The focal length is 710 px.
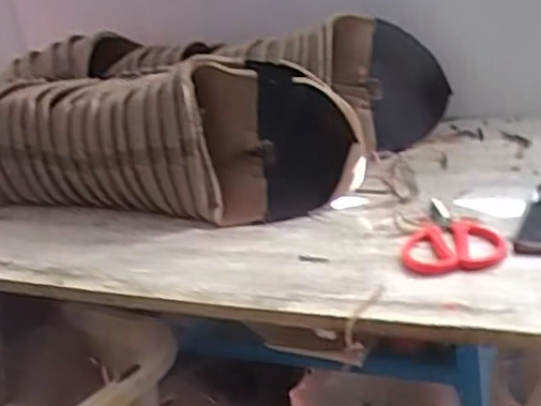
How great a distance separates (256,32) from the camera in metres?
1.039

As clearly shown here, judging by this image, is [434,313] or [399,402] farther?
[399,402]

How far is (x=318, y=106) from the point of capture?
2.755ft

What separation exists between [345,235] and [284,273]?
105mm

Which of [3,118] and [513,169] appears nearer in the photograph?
[513,169]

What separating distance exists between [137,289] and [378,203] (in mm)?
299

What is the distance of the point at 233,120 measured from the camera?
85.5 cm

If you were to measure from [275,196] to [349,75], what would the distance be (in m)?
0.245

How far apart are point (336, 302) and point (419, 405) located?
2.029ft

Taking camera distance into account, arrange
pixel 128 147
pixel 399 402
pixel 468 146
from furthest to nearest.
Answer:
pixel 399 402
pixel 468 146
pixel 128 147

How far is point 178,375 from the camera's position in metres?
1.505

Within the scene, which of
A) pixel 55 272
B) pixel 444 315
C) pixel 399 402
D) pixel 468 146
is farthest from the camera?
pixel 399 402

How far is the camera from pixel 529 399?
3.350ft

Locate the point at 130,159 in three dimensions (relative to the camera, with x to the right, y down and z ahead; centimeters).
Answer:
(-17.2, -5.4, 90.2)

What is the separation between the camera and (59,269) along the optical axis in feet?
2.681

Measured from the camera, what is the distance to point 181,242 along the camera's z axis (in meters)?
0.837

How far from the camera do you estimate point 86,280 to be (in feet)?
2.570

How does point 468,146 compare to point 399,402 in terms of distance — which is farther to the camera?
point 399,402

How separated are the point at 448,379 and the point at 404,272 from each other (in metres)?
0.222

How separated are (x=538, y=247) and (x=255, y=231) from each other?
32.5 centimetres

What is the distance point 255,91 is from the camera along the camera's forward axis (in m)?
0.835

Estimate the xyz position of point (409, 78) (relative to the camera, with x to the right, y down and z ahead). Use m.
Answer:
(0.204, -0.182, 1.038)

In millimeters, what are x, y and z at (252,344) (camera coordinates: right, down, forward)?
(-24, 190, 954)
